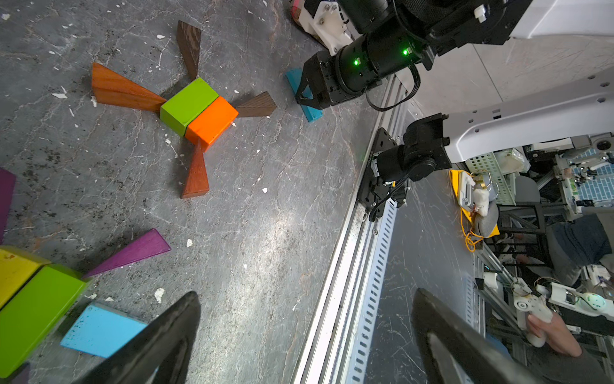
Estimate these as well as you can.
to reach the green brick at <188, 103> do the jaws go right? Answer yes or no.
No

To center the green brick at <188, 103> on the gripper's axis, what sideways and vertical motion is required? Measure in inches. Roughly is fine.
5 left; 2 up

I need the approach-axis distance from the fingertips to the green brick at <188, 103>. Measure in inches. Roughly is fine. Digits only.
8

